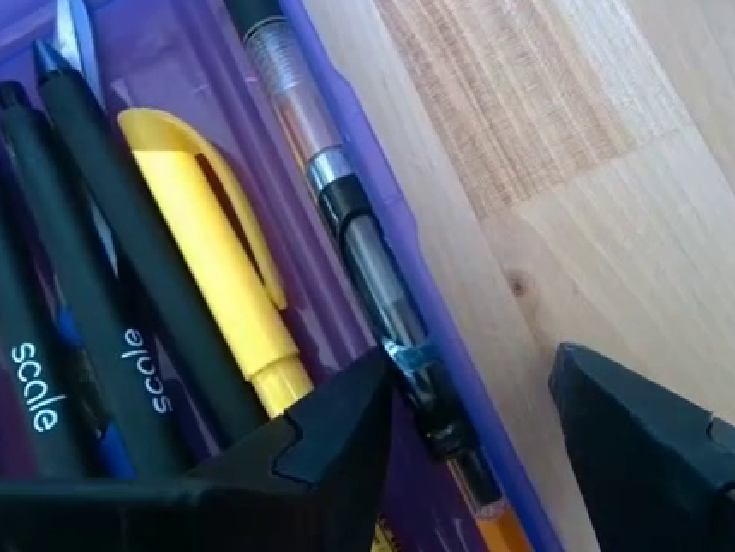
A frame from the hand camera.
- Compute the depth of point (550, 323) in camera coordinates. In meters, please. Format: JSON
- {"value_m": 0.100}
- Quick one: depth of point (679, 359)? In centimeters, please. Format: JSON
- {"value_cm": 9.5}
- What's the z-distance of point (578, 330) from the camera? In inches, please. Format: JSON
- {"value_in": 3.9}
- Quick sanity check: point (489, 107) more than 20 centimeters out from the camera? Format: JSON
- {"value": false}
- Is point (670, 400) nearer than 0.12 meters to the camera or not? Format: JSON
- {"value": true}
